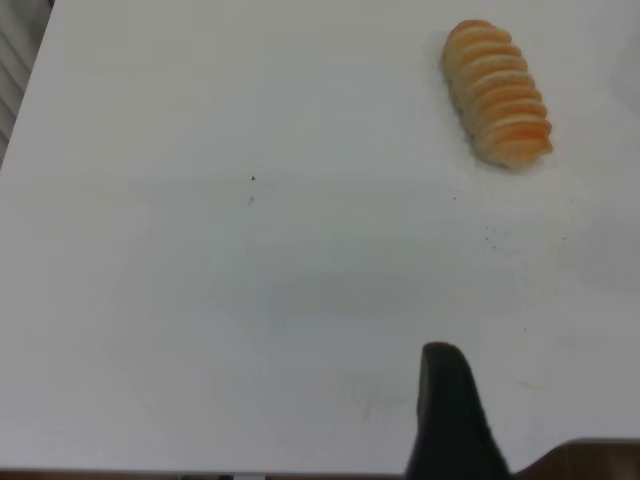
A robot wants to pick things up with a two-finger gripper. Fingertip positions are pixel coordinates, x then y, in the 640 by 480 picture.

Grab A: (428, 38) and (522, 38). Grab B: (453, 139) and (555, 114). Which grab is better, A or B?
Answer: B

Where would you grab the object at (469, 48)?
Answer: [[441, 105], [543, 93]]

